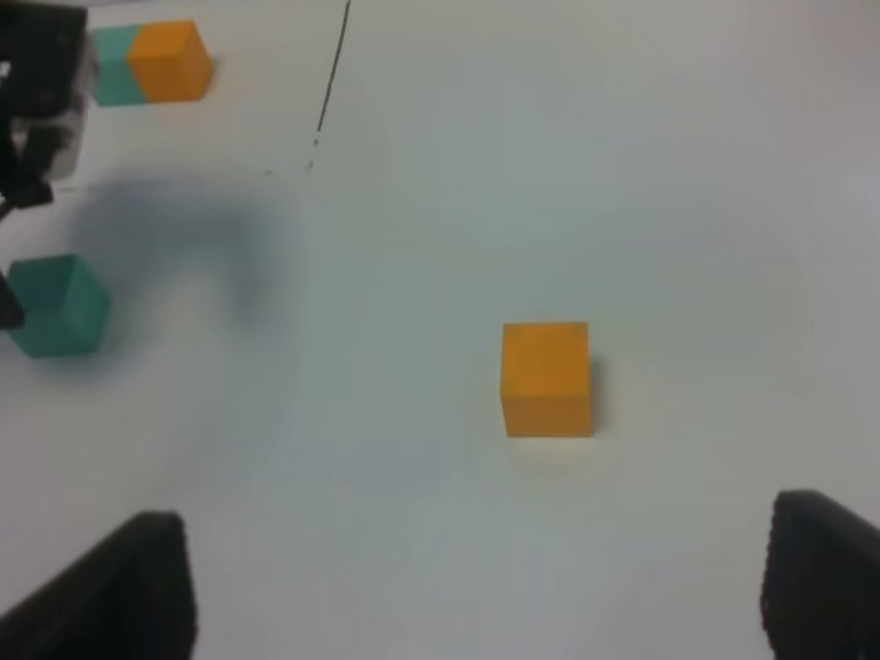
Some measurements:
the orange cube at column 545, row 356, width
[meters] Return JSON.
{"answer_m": 0.040}
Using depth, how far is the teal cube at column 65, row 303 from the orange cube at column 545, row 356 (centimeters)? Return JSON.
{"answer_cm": 25.7}
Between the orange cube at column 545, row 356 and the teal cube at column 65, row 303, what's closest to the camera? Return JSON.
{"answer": "orange cube"}
